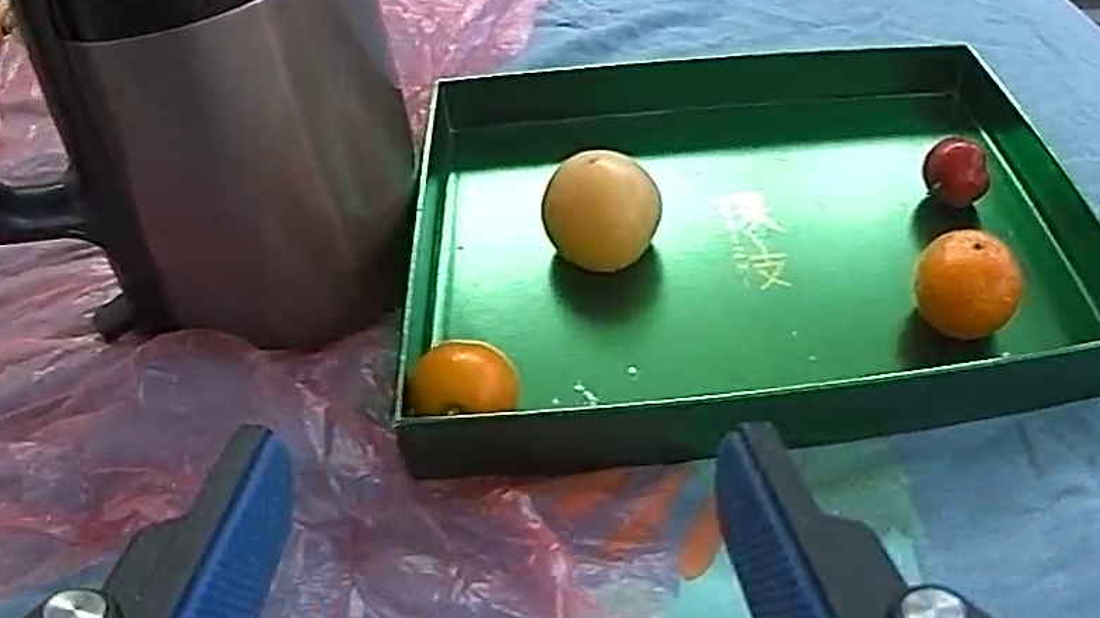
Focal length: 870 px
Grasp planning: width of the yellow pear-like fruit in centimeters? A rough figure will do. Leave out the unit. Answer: 5
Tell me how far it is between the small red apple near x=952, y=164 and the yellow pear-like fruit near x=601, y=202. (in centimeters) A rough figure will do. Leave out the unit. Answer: 17
